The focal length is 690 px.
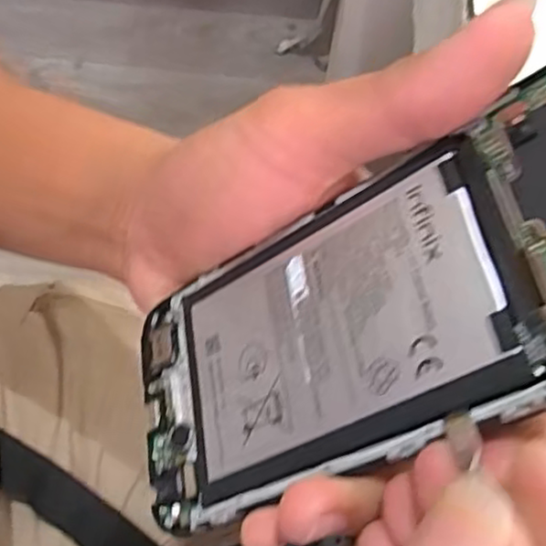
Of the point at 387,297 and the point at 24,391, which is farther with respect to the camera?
the point at 24,391

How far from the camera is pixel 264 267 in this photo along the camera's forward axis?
0.195m

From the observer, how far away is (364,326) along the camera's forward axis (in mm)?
166

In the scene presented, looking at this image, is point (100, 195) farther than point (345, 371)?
Yes

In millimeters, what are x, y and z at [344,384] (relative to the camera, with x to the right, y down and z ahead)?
(17, 27, 164)

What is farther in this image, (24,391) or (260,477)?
(24,391)

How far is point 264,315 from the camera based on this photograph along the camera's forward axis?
0.189m

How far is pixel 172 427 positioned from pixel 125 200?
79 mm

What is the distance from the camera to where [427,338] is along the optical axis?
153 mm

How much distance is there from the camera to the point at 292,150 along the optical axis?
18.1 cm

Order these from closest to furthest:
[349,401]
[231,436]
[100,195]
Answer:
[349,401] < [231,436] < [100,195]

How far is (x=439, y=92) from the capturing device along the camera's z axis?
0.517 feet

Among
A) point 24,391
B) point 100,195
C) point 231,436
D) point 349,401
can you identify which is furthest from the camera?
point 24,391

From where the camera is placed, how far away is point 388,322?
16.2 cm

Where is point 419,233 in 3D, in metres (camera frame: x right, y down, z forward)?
(0.035, -0.009, 0.165)

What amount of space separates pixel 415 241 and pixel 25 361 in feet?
1.136

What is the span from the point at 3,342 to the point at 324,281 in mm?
329

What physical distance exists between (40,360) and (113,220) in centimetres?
24.4

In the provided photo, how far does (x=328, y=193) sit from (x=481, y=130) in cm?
4.3

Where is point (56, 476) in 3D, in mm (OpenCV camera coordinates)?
(-132, 125, 416)

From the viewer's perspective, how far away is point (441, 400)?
0.148m

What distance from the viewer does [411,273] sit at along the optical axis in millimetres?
163
